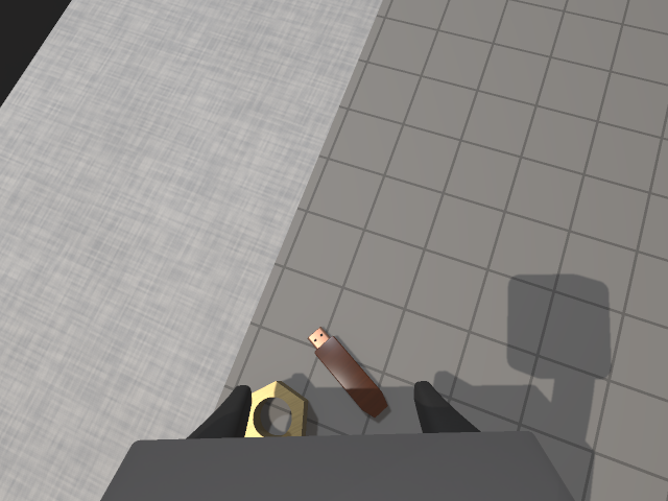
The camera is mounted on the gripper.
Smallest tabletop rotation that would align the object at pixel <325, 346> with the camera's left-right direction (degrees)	49
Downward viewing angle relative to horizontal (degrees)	73
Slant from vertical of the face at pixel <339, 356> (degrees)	90
